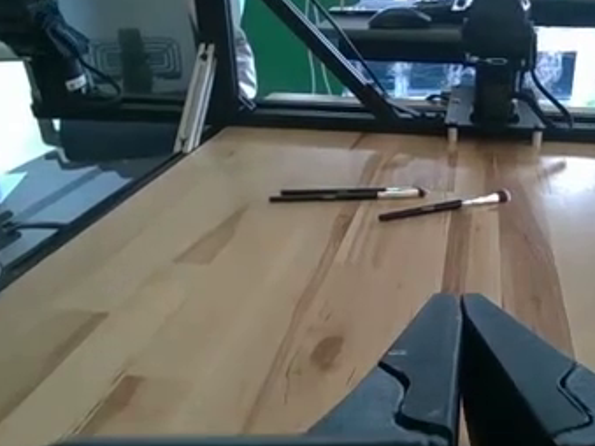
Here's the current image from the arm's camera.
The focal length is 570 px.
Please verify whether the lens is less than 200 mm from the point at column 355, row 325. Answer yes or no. no
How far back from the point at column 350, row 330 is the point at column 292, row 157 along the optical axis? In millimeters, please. around 298 mm
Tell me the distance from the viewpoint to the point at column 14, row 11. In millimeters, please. around 750 mm
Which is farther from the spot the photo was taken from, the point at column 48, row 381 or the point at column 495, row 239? the point at column 495, row 239
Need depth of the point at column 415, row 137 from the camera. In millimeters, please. around 702 mm
